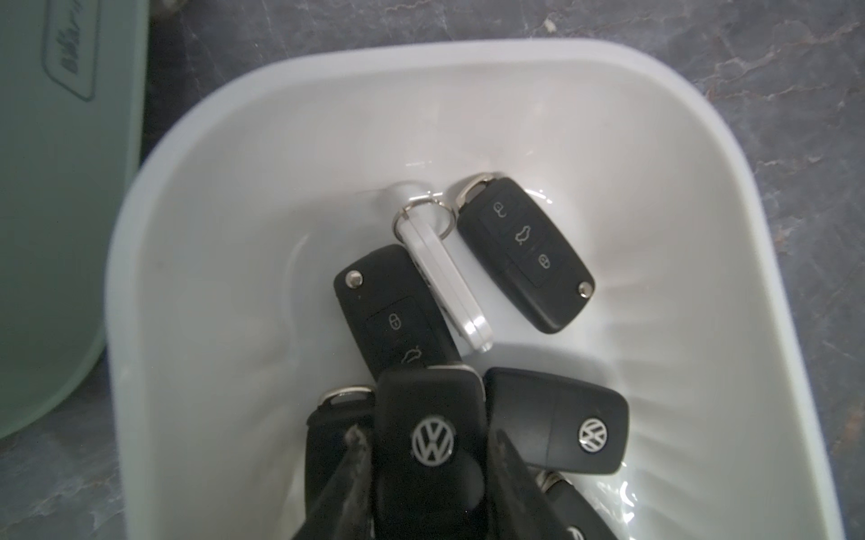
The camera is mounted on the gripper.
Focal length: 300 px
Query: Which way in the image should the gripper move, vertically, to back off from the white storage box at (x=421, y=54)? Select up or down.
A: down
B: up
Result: A
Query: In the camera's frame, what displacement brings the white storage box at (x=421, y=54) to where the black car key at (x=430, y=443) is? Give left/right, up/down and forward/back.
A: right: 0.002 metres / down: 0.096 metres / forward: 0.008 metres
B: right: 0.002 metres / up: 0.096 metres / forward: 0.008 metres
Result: A
